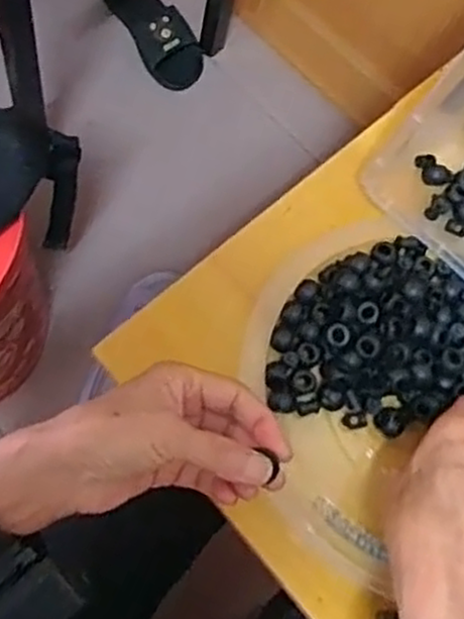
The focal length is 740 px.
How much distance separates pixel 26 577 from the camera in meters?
0.377

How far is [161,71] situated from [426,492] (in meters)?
0.852

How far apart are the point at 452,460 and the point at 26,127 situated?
45.9cm

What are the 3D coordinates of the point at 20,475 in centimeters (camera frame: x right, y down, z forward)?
(-10.4, 8.0, 36.5)

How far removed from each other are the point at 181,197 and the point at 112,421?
759 mm

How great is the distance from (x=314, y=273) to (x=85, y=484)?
8.46 inches

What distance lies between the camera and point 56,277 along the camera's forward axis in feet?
3.267

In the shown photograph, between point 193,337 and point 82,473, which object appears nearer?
point 82,473

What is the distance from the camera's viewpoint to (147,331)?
47.4 centimetres

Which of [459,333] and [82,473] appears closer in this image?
[82,473]

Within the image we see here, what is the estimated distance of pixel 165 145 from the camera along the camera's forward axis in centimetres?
110.5

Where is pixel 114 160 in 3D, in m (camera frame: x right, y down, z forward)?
(-0.175, -0.222, 1.066)

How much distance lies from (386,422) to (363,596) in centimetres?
9.8

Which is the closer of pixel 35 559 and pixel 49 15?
pixel 35 559

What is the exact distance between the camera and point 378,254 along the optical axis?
0.516 metres

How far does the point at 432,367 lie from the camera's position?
49.3 centimetres

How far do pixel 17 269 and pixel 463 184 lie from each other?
390 mm

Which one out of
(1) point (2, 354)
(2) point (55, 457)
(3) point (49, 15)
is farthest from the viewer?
(3) point (49, 15)

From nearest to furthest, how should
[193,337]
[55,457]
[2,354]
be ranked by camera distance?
[55,457] → [193,337] → [2,354]

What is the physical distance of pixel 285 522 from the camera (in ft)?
1.552

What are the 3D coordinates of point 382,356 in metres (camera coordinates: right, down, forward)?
(0.093, 0.027, 0.487)

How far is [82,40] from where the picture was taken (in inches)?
42.91

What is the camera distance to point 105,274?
1046 millimetres
